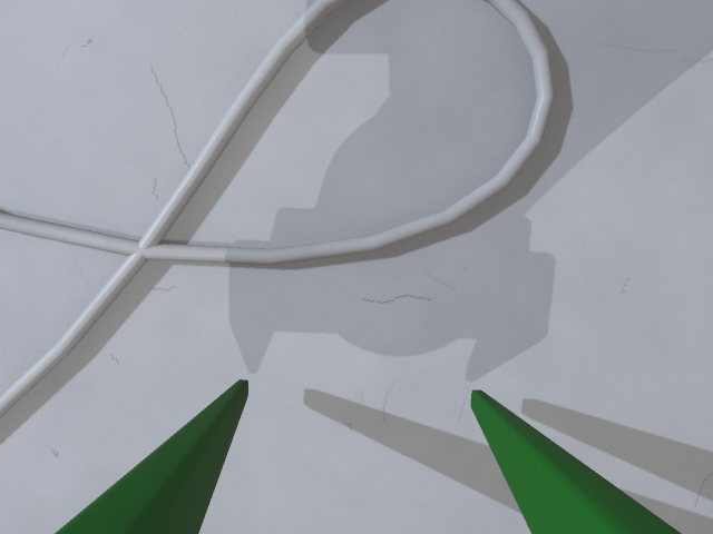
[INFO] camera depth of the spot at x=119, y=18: 15.4 centimeters
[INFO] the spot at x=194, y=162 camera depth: 15.7 centimeters
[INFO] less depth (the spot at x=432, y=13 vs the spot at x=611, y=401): the spot at x=432, y=13
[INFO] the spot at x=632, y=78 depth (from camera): 16.4 centimeters
